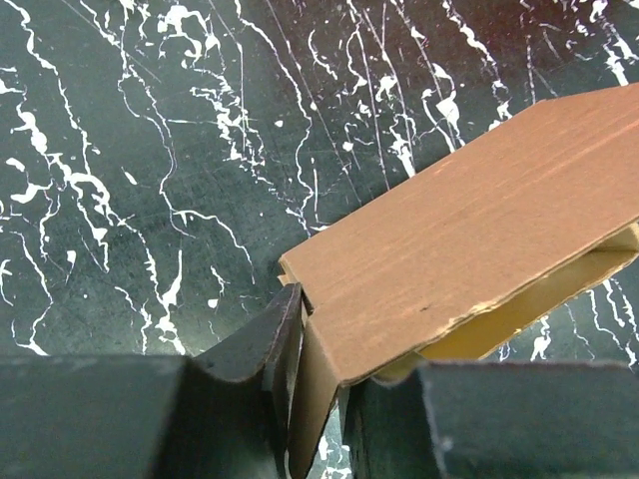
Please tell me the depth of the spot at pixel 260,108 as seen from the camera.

0.262 m

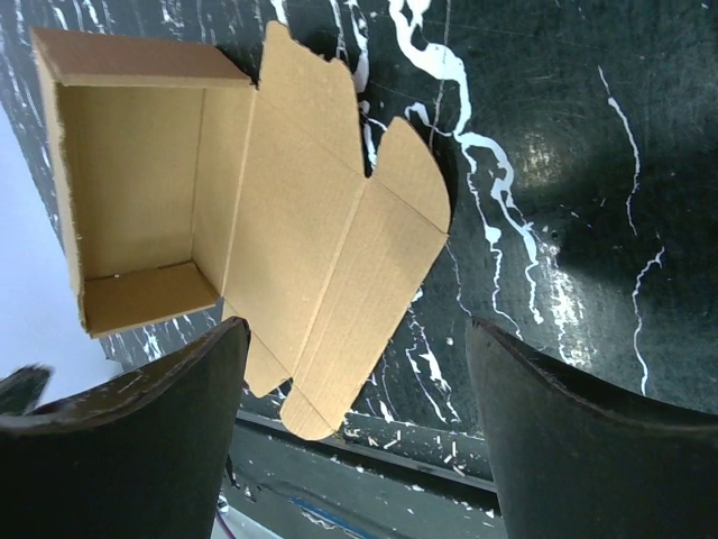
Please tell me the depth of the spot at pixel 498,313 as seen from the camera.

0.188 m

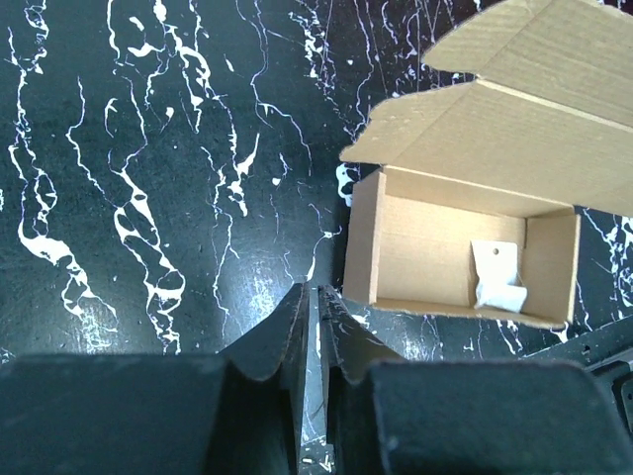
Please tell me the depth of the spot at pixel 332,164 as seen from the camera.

0.312 m

